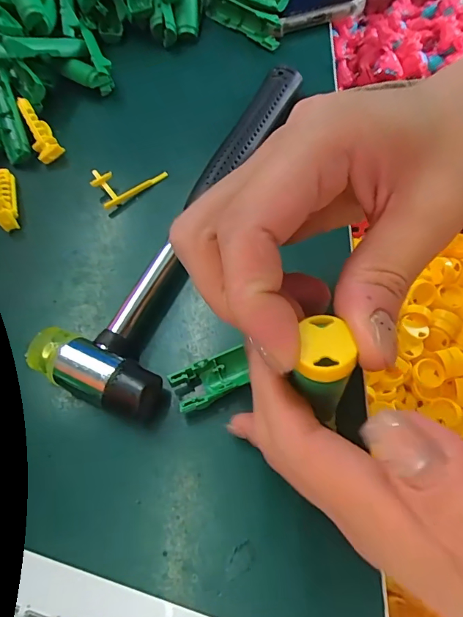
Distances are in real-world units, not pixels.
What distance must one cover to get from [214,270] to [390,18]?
1.175m

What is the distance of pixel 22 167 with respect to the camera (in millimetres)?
280

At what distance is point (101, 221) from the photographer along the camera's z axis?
25.4 centimetres

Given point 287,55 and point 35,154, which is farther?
point 287,55

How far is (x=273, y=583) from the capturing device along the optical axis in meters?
0.171

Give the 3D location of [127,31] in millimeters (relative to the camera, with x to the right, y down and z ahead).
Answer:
(-80, -213, 328)

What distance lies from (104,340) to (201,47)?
245 mm

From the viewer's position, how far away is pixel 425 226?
12.8cm

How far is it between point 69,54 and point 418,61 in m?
0.851

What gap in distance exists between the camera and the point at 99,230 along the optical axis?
251mm

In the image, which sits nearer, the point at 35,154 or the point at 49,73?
the point at 35,154

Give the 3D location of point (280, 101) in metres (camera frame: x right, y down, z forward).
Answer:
(0.031, -0.130, 0.268)

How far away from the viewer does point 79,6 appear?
31.1 centimetres

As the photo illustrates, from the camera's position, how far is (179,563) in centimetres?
17.3

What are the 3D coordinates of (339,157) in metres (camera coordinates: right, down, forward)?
(0.030, -0.042, 0.119)

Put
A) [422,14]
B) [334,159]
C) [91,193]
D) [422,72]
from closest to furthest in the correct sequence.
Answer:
1. [334,159]
2. [91,193]
3. [422,72]
4. [422,14]

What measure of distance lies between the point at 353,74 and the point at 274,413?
3.471 ft

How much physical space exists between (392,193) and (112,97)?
0.814ft

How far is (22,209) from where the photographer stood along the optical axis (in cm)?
26.3

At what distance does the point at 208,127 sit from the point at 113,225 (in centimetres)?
11.4

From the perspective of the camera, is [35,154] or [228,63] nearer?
[35,154]

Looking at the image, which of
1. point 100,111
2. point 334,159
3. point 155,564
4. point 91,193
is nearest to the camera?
point 334,159

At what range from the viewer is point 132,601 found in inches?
6.55
